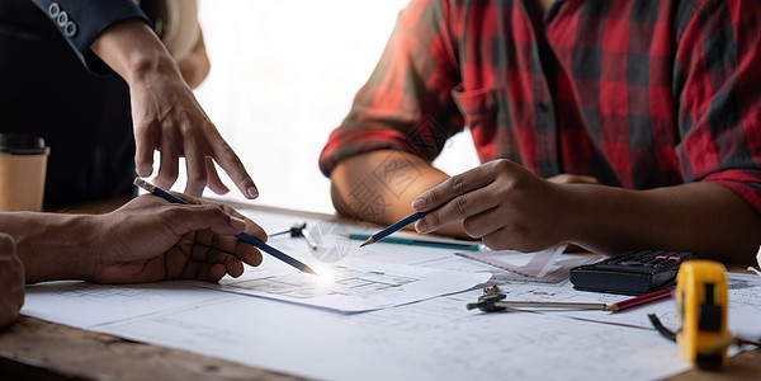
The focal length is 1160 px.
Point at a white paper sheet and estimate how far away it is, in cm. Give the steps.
Position in the image: (354, 285)
Edge pixels: (204, 285), (488, 277)
Span in the image = sqrt((488 - 204)^2 + (285 - 277)^2) = 284 px
Real span: about 24.3 cm
Depth = focal length * real span / span in the image = 1160 * 24.3 / 284 = 99.3 cm
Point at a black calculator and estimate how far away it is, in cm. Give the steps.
Position in the image: (630, 272)
Edge pixels: (571, 281), (695, 258)
Span in the image = sqrt((695 - 571)^2 + (281 - 258)^2) = 126 px
Real span: about 10.8 cm
Depth = focal length * real span / span in the image = 1160 * 10.8 / 126 = 99.4 cm
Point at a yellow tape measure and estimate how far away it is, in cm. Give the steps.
Position in the image: (702, 313)
Edge pixels: (699, 260), (705, 366)
Span in the image = sqrt((705 - 699)^2 + (366 - 260)^2) = 106 px
Real span: about 7.1 cm
Depth = focal length * real span / span in the image = 1160 * 7.1 / 106 = 77.7 cm
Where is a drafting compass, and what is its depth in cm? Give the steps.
Position in the image: (502, 305)
Edge pixels: (467, 304), (608, 307)
Span in the image = sqrt((608 - 467)^2 + (307 - 304)^2) = 141 px
Real span: about 11.0 cm
Depth = focal length * real span / span in the image = 1160 * 11.0 / 141 = 90.5 cm
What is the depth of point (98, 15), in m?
1.223
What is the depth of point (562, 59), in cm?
148.5
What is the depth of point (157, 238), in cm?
96.3
